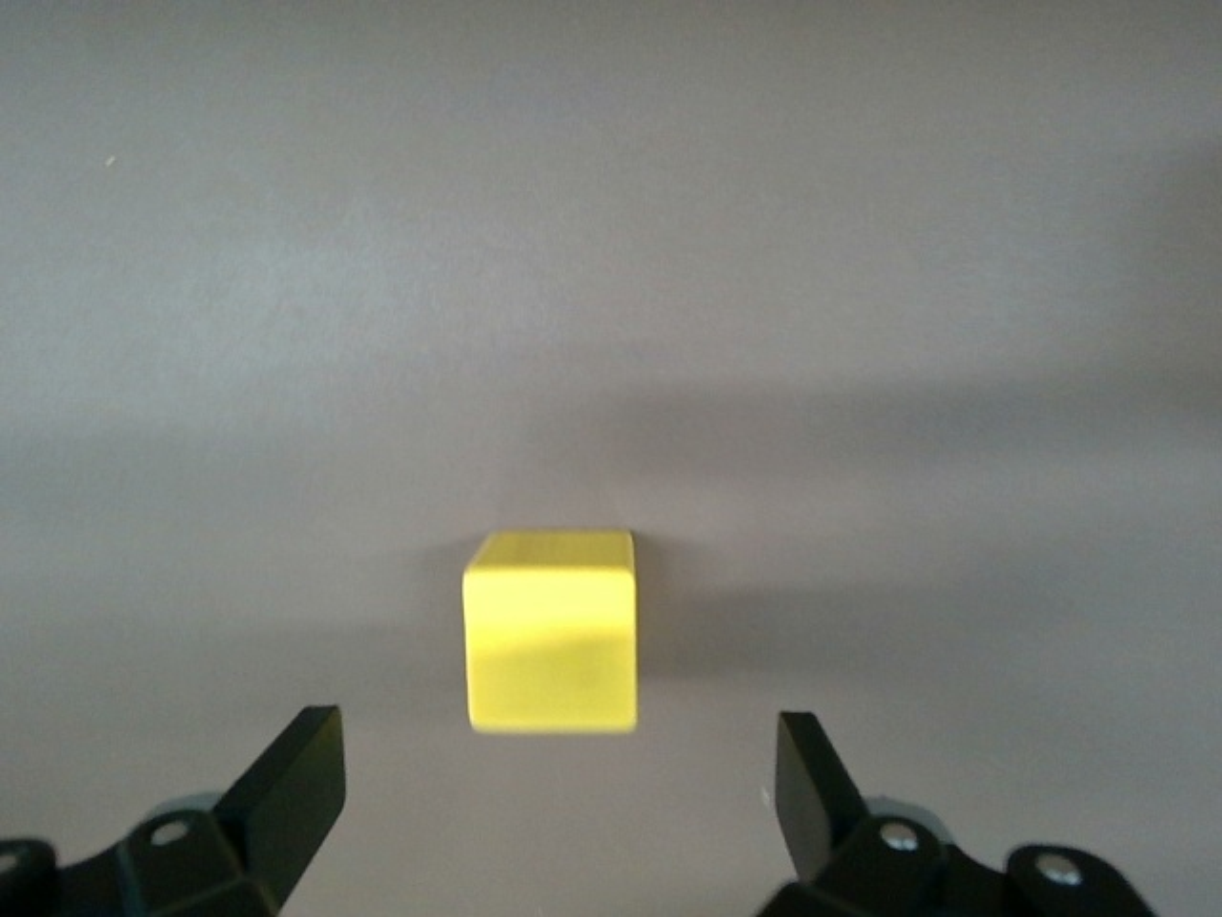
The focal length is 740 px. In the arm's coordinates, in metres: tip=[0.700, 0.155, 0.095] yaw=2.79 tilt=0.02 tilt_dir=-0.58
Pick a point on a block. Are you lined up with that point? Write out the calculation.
Block: at (550, 631)
Where the gripper would land: (580, 648)
Gap right in the picture ≈ -0.008 m
Gap up in the picture ≈ 0.005 m
Picture right, in the arm's axes = (cos(yaw), sin(yaw)) = (cos(2.79), sin(2.79)) = (-0.939, 0.344)
Picture up, in the arm's axes = (-sin(yaw), cos(yaw)) = (-0.344, -0.939)
Move = gap right * picture right + gap up * picture up = -0.008 * (-0.939, 0.344) + 0.005 * (-0.344, -0.939) = (0.006, -0.007) m
Target = tip + move = (0.700, 0.155) + (0.006, -0.007) = (0.706, 0.148) m
Length of the move = sqrt(0.006^2 + (-0.007)^2) = 0.009 m
Lined up (within 0.02 m)? 0.009 < 0.02, so yes
